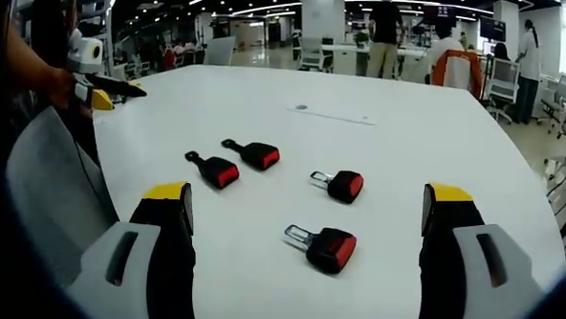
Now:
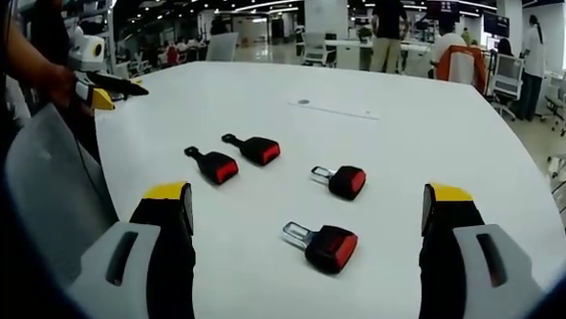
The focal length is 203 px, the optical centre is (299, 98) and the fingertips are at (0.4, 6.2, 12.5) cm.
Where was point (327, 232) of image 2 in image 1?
[328, 234]
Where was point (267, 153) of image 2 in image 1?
[267, 158]
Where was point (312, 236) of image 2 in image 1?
[312, 238]
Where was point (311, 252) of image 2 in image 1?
[313, 253]
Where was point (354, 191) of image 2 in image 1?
[352, 194]
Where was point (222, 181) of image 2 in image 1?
[223, 185]
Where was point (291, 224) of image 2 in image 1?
[292, 227]
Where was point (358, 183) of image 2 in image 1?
[356, 187]
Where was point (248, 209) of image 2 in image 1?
[249, 212]
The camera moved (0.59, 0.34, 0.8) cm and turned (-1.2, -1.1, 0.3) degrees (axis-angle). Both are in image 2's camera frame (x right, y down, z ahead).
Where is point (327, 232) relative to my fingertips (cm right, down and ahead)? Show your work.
Match in image 1: (328, 234)
Lens distortion: too large to triangulate
Estimated depth ≈ 18.9 cm
Right of the camera ≈ 3.1 cm
Down from the camera ≈ 14.9 cm
Offset = (right, down, depth) - fingertips = (3.1, 14.9, 18.9) - (0.4, 6.2, 12.5) = (2.7, 8.7, 6.4) cm
Would the fingertips close on that exact spot? no
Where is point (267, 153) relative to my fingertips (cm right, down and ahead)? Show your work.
Match in image 1: (267, 158)
Lens distortion: small
With the camera's turn undone = (267, 158) rotated by (1.2, 1.1, -0.3) degrees = (271, 153)
Parallax in x = 271 - 267 = 4 px, too small to triangulate
Estimated depth ≈ 35.8 cm
Right of the camera ≈ -5.9 cm
Down from the camera ≈ 10.1 cm
Offset = (right, down, depth) - fingertips = (-5.9, 10.1, 35.8) - (0.4, 6.2, 12.5) = (-6.3, 3.9, 23.3) cm
Would the fingertips close on that exact spot? no
